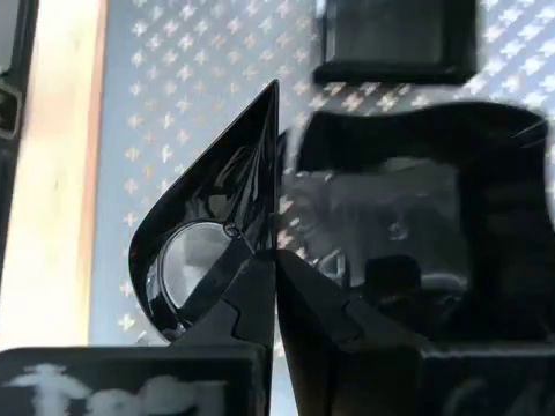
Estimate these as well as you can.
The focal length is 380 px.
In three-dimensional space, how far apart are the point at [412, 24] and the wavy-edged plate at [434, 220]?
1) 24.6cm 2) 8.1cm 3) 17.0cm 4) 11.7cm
2) 8.1cm

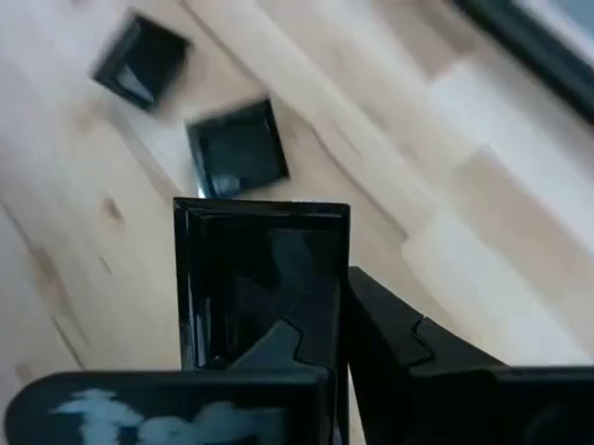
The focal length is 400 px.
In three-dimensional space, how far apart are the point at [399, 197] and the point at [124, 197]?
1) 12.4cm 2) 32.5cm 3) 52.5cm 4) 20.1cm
4) 20.1cm

